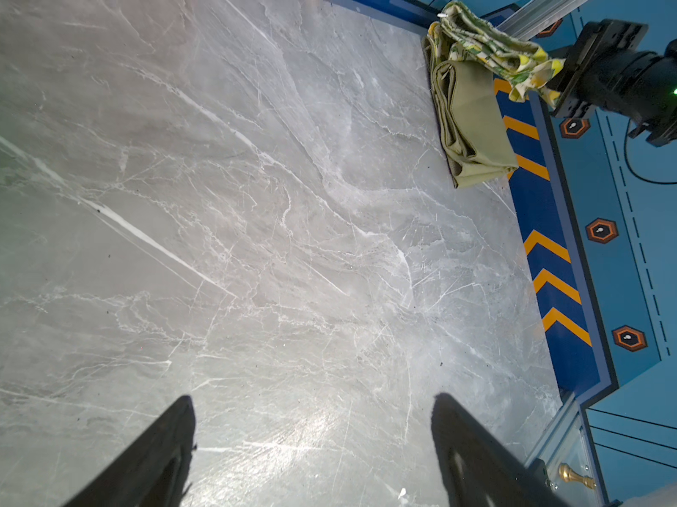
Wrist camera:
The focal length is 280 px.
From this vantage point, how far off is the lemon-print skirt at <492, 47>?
0.431 metres
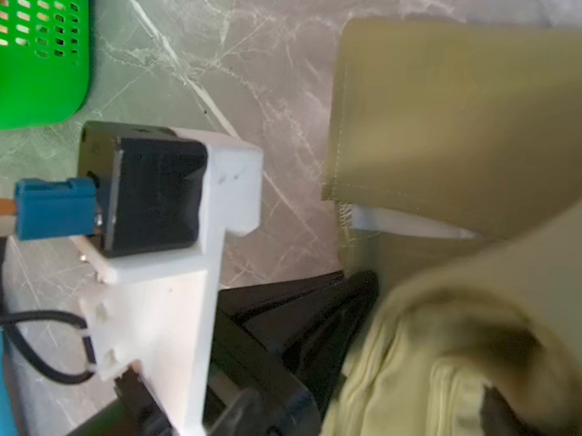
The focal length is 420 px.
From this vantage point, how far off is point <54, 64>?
0.301 metres
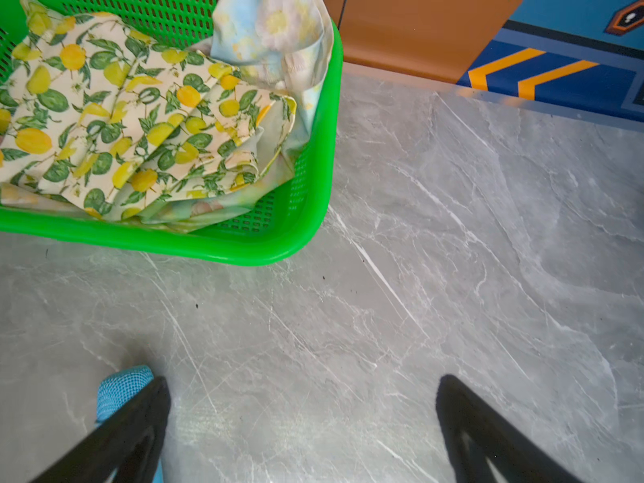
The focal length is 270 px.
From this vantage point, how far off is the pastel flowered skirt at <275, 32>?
0.276 metres
